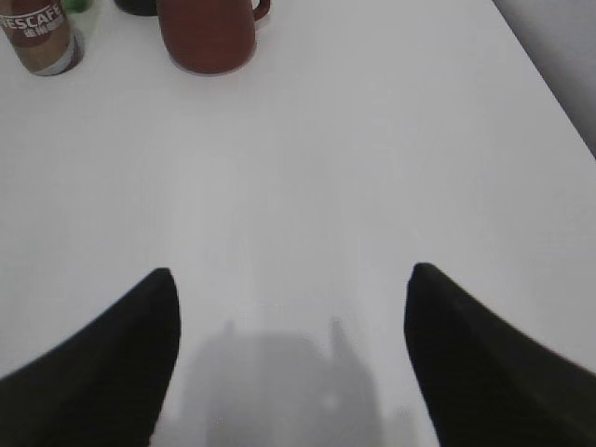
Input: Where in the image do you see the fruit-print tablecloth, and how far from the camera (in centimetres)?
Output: I don't see the fruit-print tablecloth anywhere in the frame.
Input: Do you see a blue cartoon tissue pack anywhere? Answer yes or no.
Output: no
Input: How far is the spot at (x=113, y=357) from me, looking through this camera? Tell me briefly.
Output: That's 8 centimetres.
